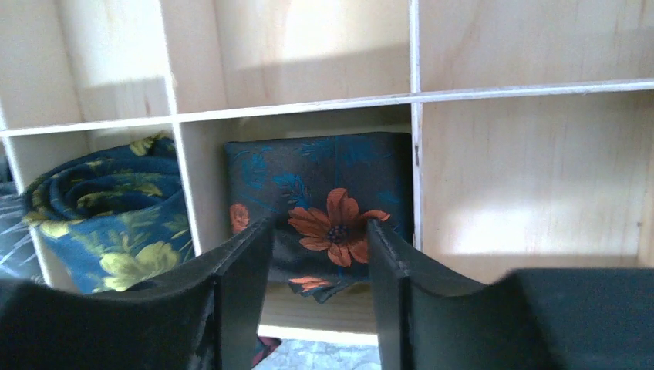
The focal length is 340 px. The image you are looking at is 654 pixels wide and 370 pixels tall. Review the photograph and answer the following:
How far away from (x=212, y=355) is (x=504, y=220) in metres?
0.157

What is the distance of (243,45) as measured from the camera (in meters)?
0.187

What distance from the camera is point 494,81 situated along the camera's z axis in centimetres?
16.3

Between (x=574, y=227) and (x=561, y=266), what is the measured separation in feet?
0.073

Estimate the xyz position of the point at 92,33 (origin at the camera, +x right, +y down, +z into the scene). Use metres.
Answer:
(-0.150, -0.094, 0.207)

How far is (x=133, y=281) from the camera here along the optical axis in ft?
0.549

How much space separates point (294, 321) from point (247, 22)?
163 millimetres

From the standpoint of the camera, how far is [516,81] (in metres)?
0.161

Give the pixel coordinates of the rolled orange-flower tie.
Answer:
[324, 209]

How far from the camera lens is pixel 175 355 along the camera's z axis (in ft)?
0.199

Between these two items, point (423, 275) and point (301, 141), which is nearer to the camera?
point (423, 275)

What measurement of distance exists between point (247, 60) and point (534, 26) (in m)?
0.146

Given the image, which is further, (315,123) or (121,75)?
(121,75)

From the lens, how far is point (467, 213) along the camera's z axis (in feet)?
0.590

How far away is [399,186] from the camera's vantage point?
0.457 ft

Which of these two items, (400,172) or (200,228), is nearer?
(400,172)

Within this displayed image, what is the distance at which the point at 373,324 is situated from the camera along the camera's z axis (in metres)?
0.165

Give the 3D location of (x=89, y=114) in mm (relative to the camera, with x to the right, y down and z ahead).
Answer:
(-161, -46, 220)
